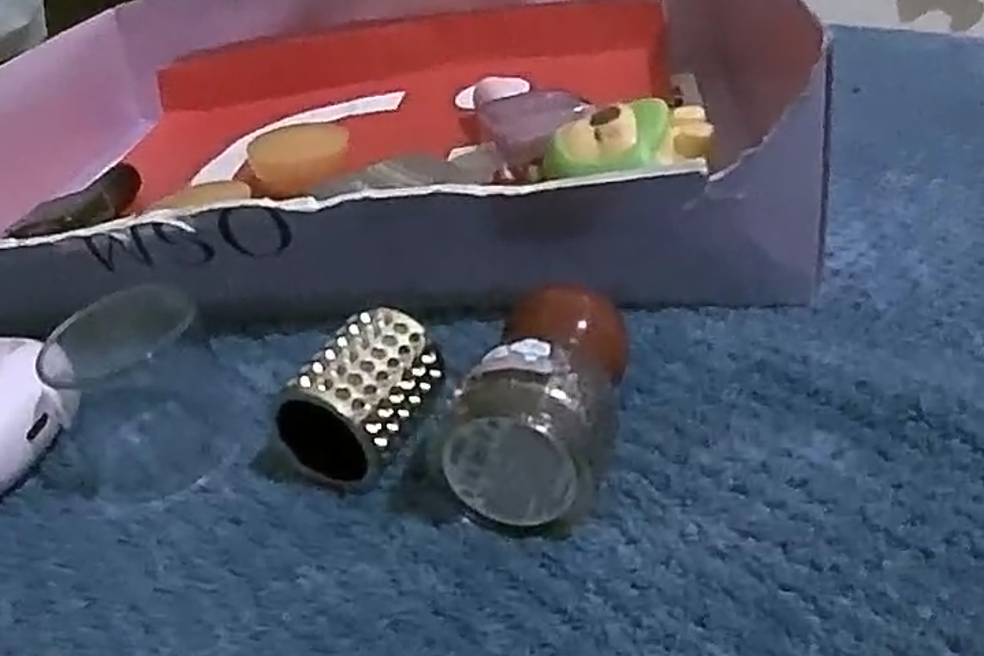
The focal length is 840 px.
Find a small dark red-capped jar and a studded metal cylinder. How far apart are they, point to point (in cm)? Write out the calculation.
Small dark red-capped jar: at (529, 436), depth ~ 13.7 cm
Studded metal cylinder: at (354, 405), depth ~ 15.3 cm
Gap in the image plane ~ 3.3 cm
Depth gap = 15.3 - 13.7 = 1.6 cm
Distance = sqrt(gap in the image plane**2 + depth gap**2) = sqrt(3.3**2 + 1.6**2) = 3.7 cm
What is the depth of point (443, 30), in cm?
35.8
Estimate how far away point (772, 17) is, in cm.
21.8
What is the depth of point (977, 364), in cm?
17.3
